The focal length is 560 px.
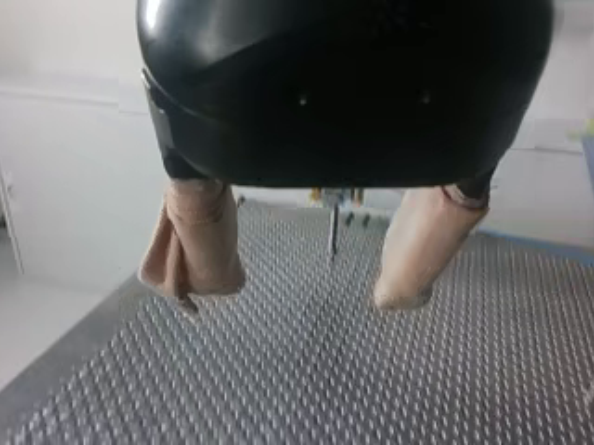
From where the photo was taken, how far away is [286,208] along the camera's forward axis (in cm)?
103.5

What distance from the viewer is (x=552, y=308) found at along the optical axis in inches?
30.05

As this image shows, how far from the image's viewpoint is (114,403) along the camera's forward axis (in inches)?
22.53

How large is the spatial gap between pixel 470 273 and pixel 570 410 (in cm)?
28.0

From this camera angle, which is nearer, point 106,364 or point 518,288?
point 106,364

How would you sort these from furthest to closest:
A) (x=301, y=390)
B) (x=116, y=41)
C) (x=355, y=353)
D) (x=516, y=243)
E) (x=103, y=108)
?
(x=116, y=41) > (x=103, y=108) > (x=516, y=243) > (x=355, y=353) > (x=301, y=390)

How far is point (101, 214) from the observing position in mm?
1733

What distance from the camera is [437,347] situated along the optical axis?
2.221 ft

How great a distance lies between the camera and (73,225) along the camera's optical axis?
1.79m

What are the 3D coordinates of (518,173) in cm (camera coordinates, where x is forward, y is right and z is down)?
(130.3, 50.3, -11.1)

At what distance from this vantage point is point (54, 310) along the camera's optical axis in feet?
6.04

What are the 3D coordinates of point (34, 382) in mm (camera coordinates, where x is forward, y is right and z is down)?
(594, -281, 172)

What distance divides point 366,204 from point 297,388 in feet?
1.77

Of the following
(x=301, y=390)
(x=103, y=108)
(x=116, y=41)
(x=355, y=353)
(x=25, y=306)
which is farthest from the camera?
(x=25, y=306)

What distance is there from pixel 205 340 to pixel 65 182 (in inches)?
48.71

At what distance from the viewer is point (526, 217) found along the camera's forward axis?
4.369ft

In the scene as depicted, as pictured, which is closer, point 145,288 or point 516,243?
point 145,288

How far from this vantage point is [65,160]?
66.43 inches

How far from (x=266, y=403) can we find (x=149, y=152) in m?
1.14

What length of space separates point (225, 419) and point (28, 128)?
4.671ft

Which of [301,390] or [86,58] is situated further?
[86,58]

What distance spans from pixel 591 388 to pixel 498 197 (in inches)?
30.81

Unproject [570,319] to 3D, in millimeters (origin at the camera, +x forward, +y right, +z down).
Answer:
(744, 356, 127)
